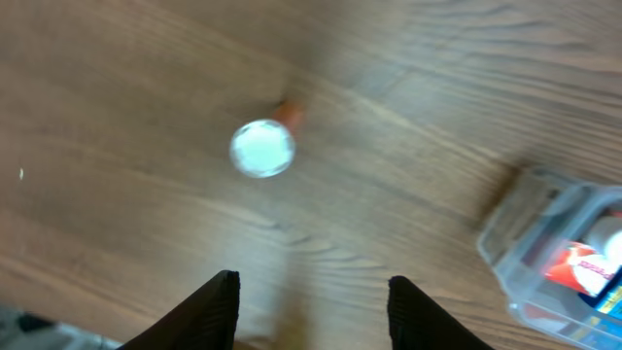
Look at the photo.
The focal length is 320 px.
Prompt: gripper to the container at (549, 210): go left or go right?
Response: right

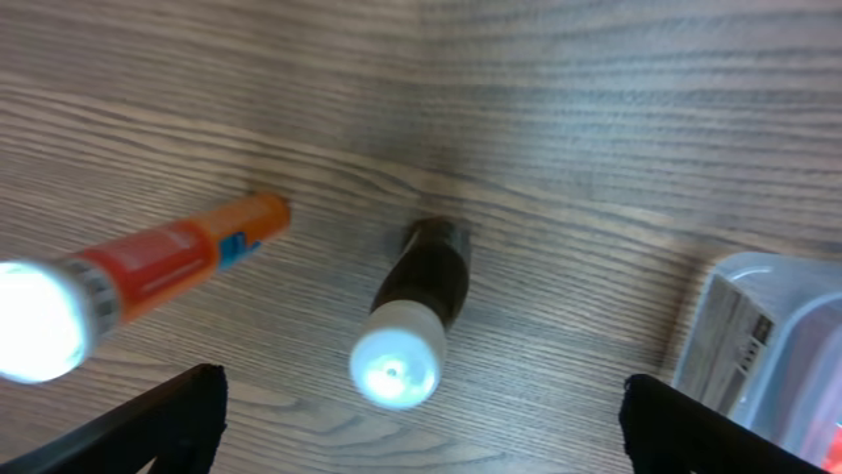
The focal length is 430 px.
Prompt: gripper to the container at (80, 294): go left or go right?
Response: left

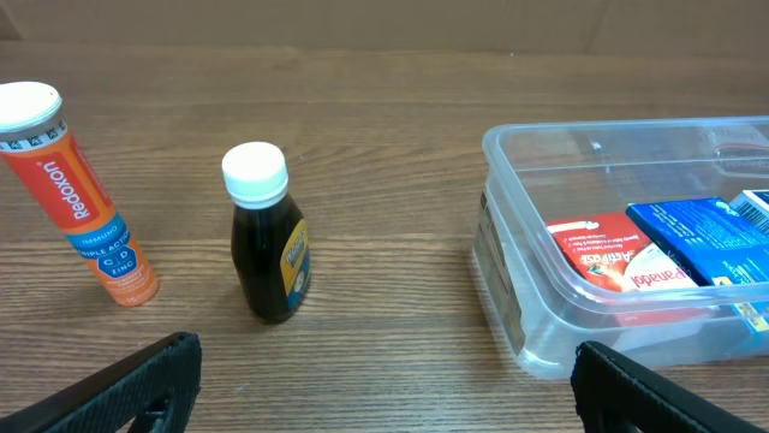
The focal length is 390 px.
Prompt: gripper to the container at (572, 170): go left or go right?
Response: right

